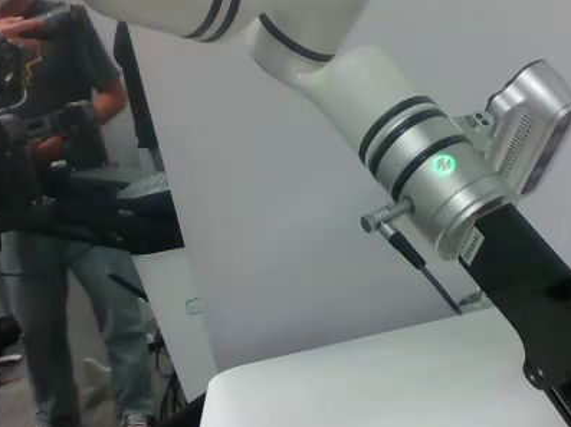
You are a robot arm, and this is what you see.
pixel (545,199) camera depth = 0.792 meters
depth to pixel (170,92) = 0.777 meters
pixel (325,332) depth estimate = 0.816 meters
pixel (216,262) to pixel (325,332) dist = 0.122 meters
distance pixel (545,199) to pixel (170,92) = 0.352 meters
